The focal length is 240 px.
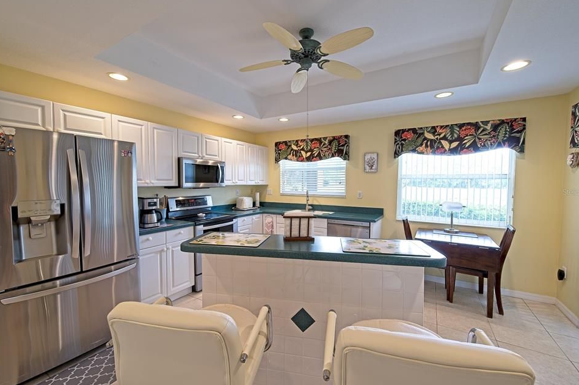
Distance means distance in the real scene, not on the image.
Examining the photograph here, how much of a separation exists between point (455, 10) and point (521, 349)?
2.86 meters

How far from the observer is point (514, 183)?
9.88 ft

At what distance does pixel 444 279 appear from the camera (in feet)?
11.2

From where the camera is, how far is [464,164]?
129 inches

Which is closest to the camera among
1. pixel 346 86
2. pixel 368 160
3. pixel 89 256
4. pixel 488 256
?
pixel 89 256

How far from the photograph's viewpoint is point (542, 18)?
58.8 inches

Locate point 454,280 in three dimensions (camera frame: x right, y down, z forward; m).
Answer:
(1.97, 1.06, 2.91)

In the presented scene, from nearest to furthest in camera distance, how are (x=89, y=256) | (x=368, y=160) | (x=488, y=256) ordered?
(x=89, y=256) < (x=488, y=256) < (x=368, y=160)

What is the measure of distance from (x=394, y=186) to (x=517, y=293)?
1.94 m

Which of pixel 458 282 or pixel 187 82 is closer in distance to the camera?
pixel 187 82

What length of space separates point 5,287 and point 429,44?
397cm

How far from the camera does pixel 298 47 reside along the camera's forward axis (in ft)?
5.77

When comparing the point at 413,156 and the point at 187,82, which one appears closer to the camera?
the point at 187,82

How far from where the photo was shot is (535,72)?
7.26 ft

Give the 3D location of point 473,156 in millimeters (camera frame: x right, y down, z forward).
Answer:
(2440, -481, 3228)

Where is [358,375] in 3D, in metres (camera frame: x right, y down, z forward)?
(0.21, 0.56, 0.73)

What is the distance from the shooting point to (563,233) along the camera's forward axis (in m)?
2.75

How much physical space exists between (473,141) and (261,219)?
3.25 meters

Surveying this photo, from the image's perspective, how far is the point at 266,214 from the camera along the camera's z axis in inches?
164

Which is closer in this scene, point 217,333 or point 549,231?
point 217,333

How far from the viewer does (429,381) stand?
26.6 inches

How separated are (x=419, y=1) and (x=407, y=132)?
78.5 inches

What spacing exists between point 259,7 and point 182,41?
90 cm
